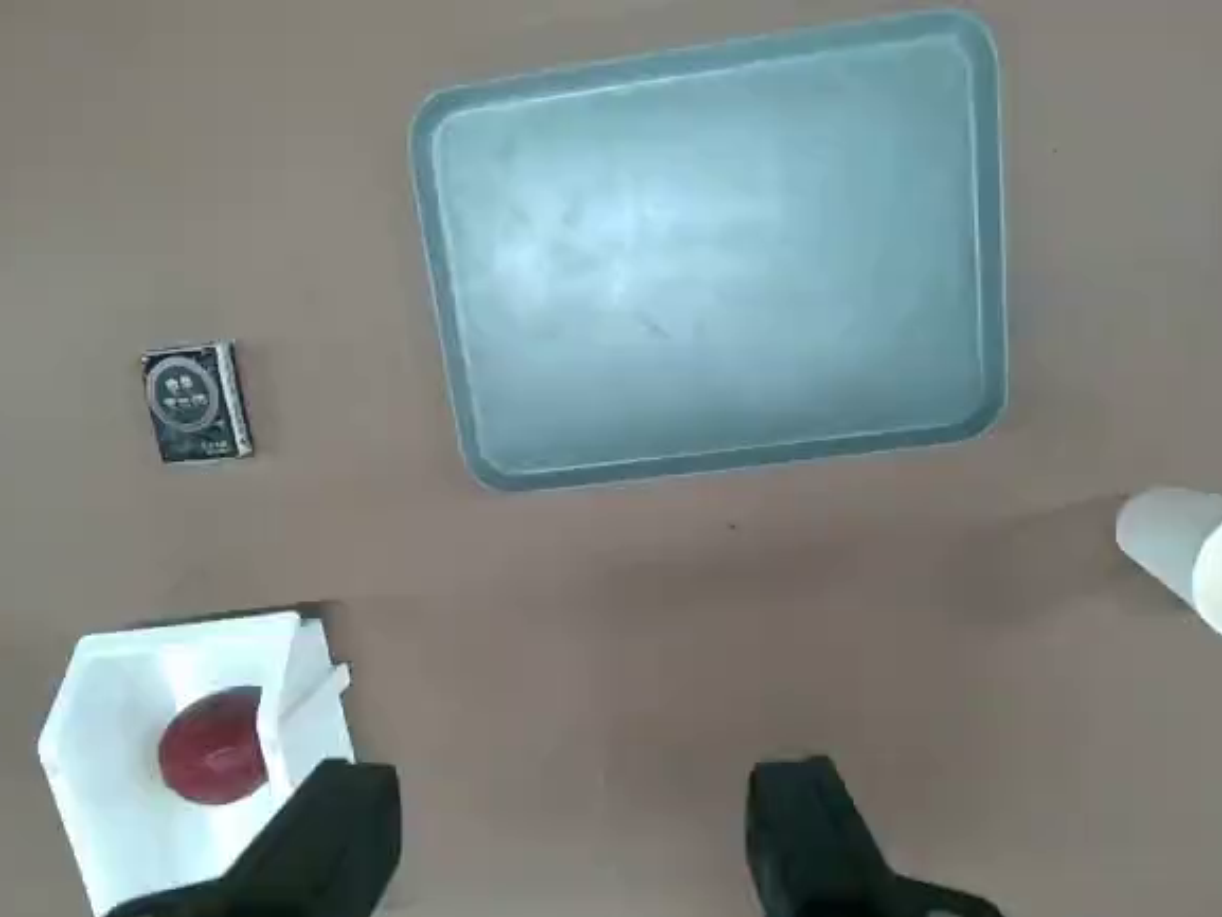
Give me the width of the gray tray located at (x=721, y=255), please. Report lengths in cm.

Probably around 25.3 cm.

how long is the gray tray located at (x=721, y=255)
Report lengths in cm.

35.4 cm end to end.

